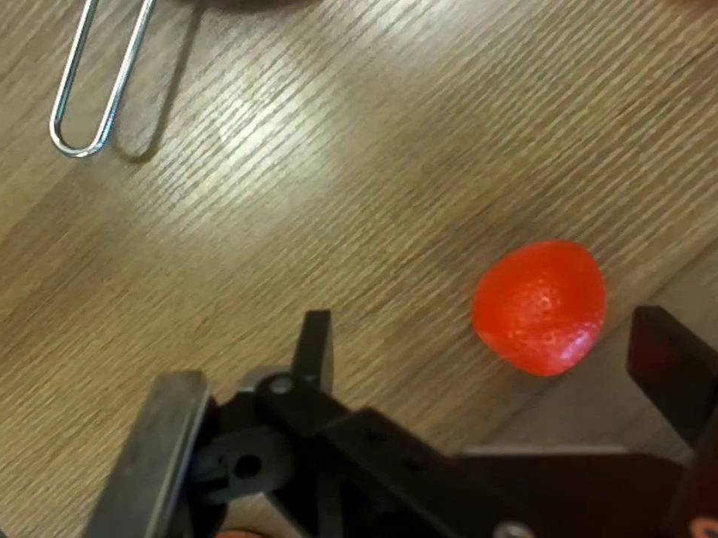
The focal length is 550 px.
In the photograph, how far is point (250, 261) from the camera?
0.226 meters

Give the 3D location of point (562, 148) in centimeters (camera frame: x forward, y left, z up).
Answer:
(19.9, -7.5, 4.5)

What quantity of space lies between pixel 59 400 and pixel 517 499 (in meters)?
0.232

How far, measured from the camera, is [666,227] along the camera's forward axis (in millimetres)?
196

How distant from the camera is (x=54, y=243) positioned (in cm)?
23.9

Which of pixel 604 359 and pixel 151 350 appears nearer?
pixel 604 359

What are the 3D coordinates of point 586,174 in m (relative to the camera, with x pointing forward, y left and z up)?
(0.199, -0.084, 0.035)

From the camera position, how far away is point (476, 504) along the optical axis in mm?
73

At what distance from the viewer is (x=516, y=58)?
198 mm

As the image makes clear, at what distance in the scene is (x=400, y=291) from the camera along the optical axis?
217 millimetres

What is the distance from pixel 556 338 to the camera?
0.176m

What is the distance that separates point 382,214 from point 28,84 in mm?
154

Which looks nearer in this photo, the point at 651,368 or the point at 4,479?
the point at 651,368

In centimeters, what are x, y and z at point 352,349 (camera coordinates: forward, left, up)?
(22.3, 0.2, -3.3)

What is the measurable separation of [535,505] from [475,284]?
138 millimetres

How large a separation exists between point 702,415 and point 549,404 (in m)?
0.091

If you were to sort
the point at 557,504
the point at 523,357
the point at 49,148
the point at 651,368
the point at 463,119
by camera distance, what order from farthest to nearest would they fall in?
the point at 49,148 > the point at 463,119 > the point at 523,357 > the point at 651,368 > the point at 557,504

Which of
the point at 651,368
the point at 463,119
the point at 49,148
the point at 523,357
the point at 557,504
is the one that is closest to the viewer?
the point at 557,504

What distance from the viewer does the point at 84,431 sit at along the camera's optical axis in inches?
9.79

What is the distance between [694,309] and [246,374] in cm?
17.7

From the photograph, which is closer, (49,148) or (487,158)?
(487,158)

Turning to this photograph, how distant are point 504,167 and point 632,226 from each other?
0.170 ft

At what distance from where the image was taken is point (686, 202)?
19.4cm
